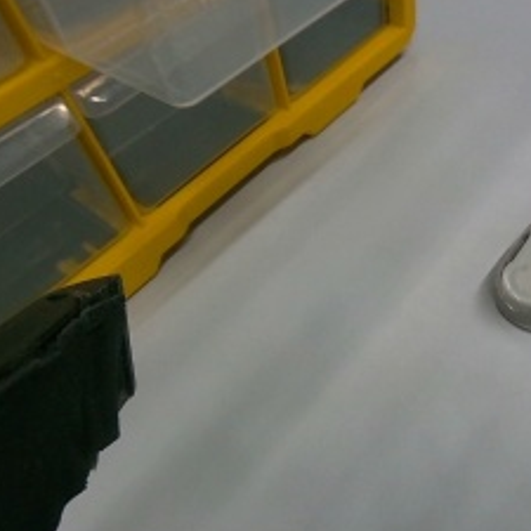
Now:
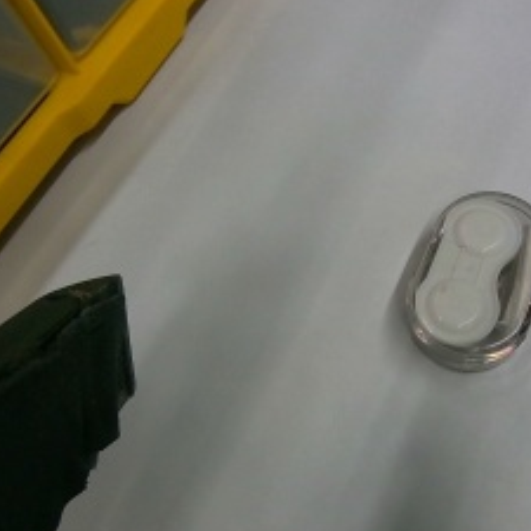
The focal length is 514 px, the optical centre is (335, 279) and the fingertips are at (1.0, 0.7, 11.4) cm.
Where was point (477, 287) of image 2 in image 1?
out of view
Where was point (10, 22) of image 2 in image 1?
[261, 71]
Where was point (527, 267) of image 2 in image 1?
out of view
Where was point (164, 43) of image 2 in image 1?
[343, 102]
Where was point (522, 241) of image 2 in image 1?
out of view
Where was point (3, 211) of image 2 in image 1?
[224, 185]
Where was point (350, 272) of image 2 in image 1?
[457, 259]
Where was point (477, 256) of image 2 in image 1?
out of view
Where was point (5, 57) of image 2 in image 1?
[245, 95]
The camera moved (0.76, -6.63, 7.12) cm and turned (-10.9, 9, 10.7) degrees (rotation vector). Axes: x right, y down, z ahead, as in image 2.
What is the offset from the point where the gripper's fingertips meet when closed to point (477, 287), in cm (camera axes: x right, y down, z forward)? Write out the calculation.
Match in image 1: out of view, so can't triangulate
Depth by eye: about 17.0 cm
Right of the camera = (x - centre x) * depth / focal length = (477 - 335) * 17.0 / 514 = 4.7 cm
Down from the camera = (y - centre y) * depth / focal length = (287 - 279) * 17.0 / 514 = 0.3 cm
From the fingertips = (right, down, depth) - fingertips = (4.7, 0.3, 17.0) - (1.0, 0.7, 11.4) = (3.7, -0.4, 5.6) cm
Is that point where the fingertips would close? no
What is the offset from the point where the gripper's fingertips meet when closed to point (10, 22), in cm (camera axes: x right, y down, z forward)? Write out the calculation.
Match in image 1: (261, 71)
Lens distortion: small
With the camera's turn undone = (261, 71) rotated by (10.9, -9, -10.7) degrees = (110, -37)
Parallax in x = 110 - 10 = 100 px
Pixels from centre = 110 - 335 = -225 px
Depth = (focal length * move right - pixels from centre * move ahead) / parallax = (514 * 0.76 - (-225) * 7.12) / 100 = (390.64 - (-1602)) / 100 = 1992.64 / 100 = 19.9 cm
Right of the camera: about -12.7 cm
Down from the camera: about -10.1 cm
From the fingertips = (right, down, depth) - fingertips = (-12.7, -10.1, 19.9) - (1.0, 0.7, 11.4) = (-13.7, -10.8, 8.5) cm
Is that point where the fingertips would close? no
